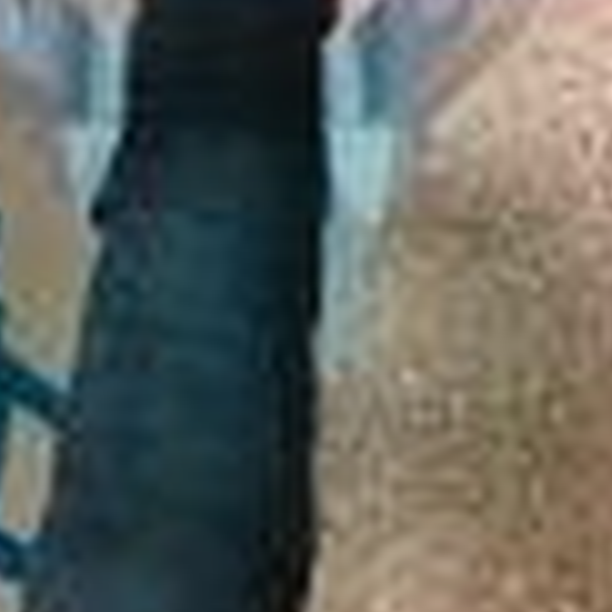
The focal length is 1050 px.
* **camera depth of point (566,45):** 30.9 centimetres
* **distance from camera to point (586,566):** 24.2 centimetres
* **distance from camera to point (416,606):** 24.9 centimetres
